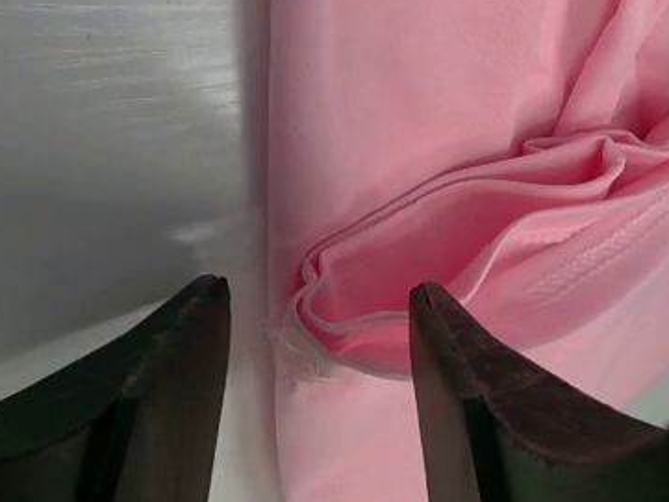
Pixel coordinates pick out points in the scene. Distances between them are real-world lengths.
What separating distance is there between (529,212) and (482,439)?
0.341 feet

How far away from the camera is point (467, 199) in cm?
16.7

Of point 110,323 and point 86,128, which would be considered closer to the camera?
point 86,128

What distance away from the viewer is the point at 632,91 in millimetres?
191

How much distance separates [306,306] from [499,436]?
0.278 feet

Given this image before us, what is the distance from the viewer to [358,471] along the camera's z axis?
19.8 centimetres

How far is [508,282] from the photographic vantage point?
0.177 meters

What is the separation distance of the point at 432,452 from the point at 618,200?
0.099m

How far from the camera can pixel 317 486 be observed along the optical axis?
192 millimetres

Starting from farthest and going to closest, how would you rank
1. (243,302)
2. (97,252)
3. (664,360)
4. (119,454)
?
1. (664,360)
2. (243,302)
3. (97,252)
4. (119,454)

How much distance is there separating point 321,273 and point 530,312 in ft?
0.197

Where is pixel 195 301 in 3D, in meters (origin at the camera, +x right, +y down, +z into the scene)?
(-0.024, 0.009, 0.127)

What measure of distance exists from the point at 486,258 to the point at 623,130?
2.35 inches

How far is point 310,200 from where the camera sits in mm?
145

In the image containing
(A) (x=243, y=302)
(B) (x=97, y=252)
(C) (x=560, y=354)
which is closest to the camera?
(B) (x=97, y=252)

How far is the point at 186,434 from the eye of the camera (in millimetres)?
112

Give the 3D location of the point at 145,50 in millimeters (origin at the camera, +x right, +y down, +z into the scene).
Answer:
(-31, -33, 118)

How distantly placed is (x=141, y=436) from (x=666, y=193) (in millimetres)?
161

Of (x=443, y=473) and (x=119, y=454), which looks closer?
(x=119, y=454)

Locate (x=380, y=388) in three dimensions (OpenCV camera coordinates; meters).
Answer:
(0.012, 0.034, 0.186)

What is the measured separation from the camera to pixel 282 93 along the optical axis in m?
0.131

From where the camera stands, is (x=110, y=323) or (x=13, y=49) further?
(x=110, y=323)

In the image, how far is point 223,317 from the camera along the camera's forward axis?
0.468ft
